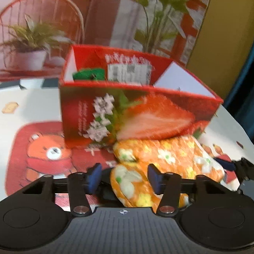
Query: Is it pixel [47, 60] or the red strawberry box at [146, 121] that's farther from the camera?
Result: pixel [47, 60]
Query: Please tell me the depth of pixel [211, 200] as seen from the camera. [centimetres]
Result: approximately 6.0 centimetres
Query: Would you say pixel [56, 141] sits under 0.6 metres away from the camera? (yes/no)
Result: yes
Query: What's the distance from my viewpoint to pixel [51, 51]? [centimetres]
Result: approximately 45.3 centimetres
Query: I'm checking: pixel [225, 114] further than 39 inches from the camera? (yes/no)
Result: no
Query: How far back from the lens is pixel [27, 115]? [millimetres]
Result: approximately 268 millimetres
